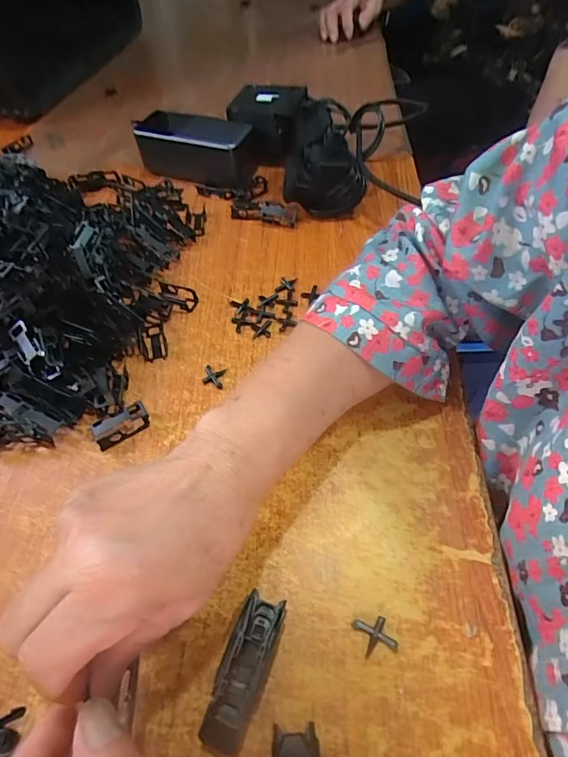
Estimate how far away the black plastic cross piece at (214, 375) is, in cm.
34.7
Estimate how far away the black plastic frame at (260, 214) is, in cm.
45.4
